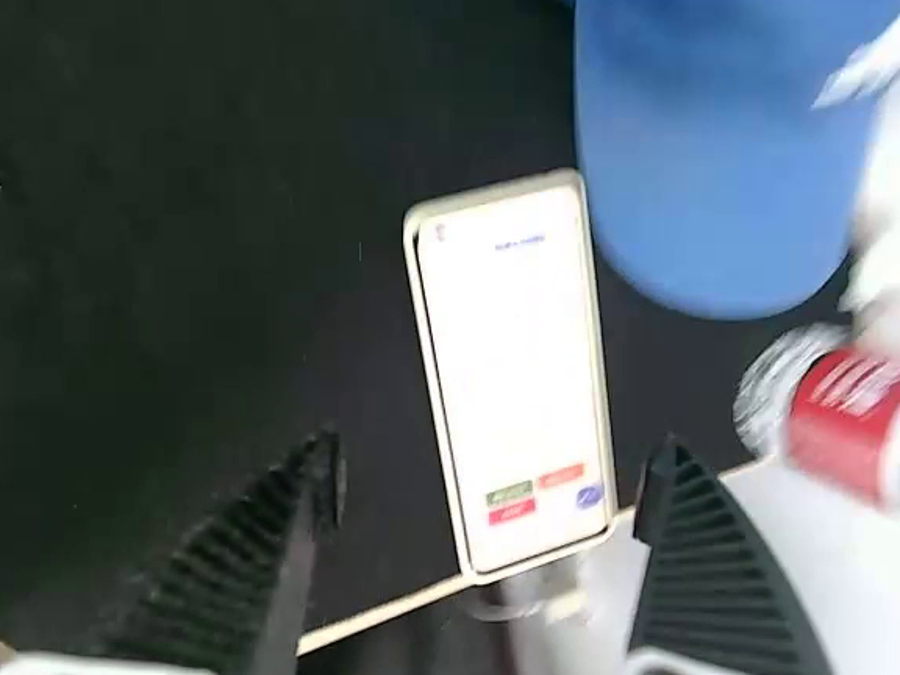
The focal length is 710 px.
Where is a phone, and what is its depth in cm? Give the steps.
Location: (516, 367)
Edge pixels: (489, 189), (551, 561)
Size in pixels = √((551 - 489)² + (561 - 189)²) = 377 px
Real size ≈ 17.3 cm
Distance = focal length · real size / size in pixels = 710 · 17.3 / 377 = 32.6 cm
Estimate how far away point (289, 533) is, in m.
0.11
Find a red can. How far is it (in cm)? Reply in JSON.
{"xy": [844, 422], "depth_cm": 29.1}
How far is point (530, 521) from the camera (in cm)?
32.3
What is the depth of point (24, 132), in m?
0.23
